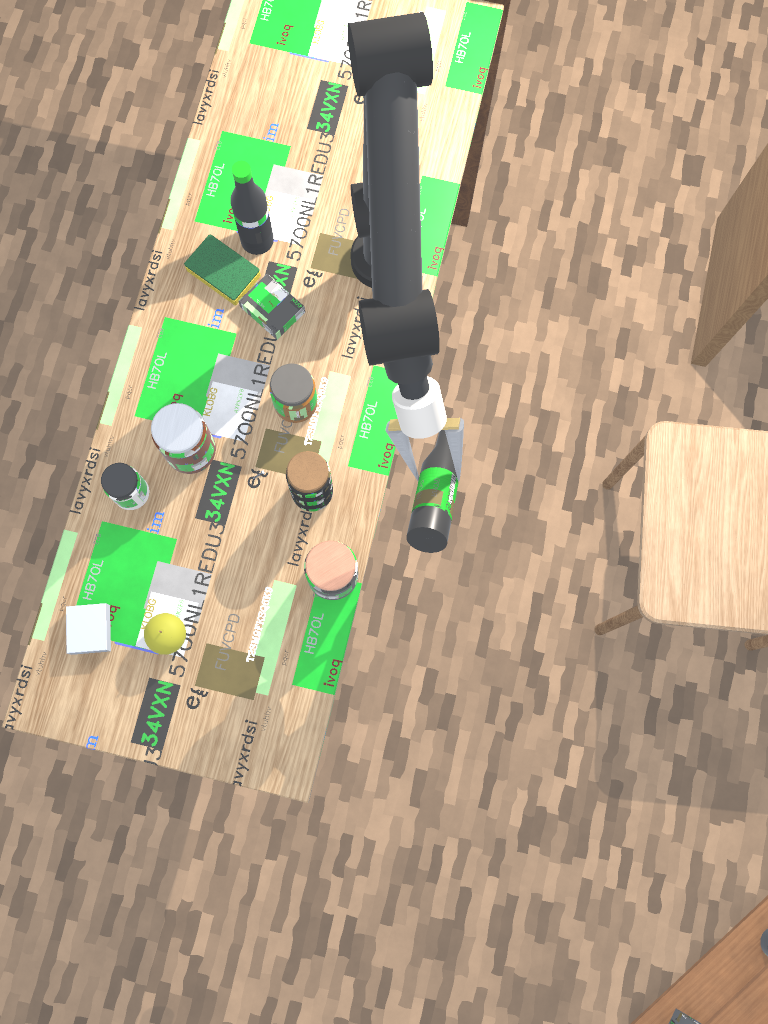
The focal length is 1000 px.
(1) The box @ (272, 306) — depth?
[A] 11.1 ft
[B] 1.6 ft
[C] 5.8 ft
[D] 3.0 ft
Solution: C
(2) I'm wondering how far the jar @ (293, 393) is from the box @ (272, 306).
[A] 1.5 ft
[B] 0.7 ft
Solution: B
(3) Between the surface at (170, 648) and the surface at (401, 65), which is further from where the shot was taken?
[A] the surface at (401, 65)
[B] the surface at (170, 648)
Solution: B
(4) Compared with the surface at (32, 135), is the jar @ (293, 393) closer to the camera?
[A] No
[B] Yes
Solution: B
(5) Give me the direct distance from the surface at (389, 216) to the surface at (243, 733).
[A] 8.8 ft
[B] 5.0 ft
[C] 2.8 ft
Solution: C
